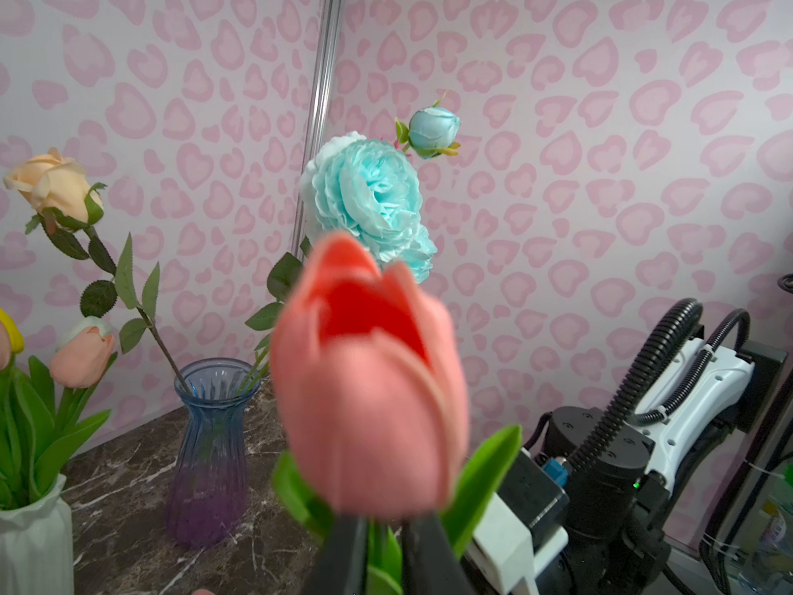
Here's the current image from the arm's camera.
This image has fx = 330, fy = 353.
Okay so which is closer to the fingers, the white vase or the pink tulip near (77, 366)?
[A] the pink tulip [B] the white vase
[A] the pink tulip
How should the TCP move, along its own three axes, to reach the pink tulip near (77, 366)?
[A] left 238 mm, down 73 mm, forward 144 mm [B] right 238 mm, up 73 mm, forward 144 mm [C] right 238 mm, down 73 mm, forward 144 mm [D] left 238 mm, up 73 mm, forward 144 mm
[A] left 238 mm, down 73 mm, forward 144 mm
